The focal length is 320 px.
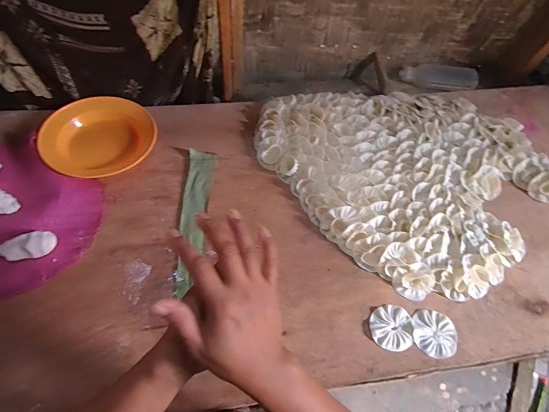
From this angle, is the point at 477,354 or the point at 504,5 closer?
the point at 477,354

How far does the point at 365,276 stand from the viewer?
1.962 ft

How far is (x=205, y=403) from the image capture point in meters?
0.460

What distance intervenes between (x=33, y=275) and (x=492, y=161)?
0.954 m

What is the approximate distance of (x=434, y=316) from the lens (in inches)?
22.20

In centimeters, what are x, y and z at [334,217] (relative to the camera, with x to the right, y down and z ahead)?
(11.7, 2.5, 61.9)

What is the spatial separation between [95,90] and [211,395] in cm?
68.5

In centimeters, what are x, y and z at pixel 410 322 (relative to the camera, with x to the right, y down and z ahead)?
(23.8, 20.6, 55.2)

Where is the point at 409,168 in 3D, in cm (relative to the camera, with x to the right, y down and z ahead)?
(29.2, -7.9, 70.1)

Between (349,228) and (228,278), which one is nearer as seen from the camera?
(228,278)

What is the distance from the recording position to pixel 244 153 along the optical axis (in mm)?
728

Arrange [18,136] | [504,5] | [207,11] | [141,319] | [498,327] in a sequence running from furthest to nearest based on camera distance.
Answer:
[504,5]
[18,136]
[207,11]
[498,327]
[141,319]

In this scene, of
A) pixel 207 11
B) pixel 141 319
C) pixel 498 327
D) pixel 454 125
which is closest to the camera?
pixel 141 319

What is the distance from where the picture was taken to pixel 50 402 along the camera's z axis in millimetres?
439

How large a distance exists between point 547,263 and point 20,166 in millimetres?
1075

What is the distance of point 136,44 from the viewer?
0.672m

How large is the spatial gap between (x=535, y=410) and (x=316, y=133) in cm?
157.4

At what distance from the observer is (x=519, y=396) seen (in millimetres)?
1360

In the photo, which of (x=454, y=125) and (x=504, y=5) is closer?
(x=454, y=125)

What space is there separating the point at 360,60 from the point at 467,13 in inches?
11.36

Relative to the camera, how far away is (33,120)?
737 mm

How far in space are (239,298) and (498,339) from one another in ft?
1.757

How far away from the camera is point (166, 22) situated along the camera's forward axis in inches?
25.53
